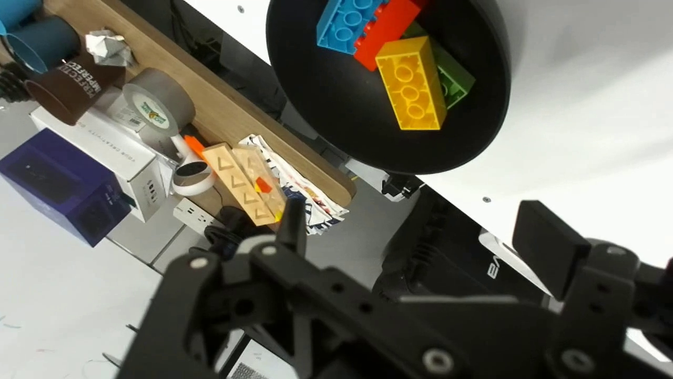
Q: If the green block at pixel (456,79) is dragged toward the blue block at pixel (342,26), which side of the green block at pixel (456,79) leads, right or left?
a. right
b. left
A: b
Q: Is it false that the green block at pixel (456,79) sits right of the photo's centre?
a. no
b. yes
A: a
